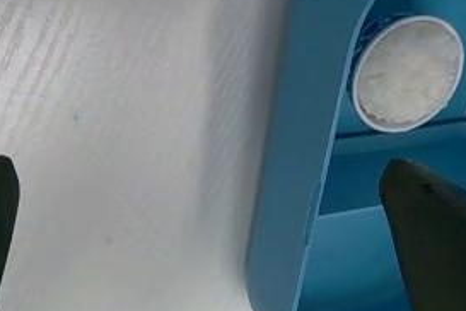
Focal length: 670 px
If the camera were level and pointing due north, would the white ball be toward the west or east?
East.
Suppose a toy car drives from the white ball straight to the photo's right side. Does it have to cross the middle of the photo?
No.
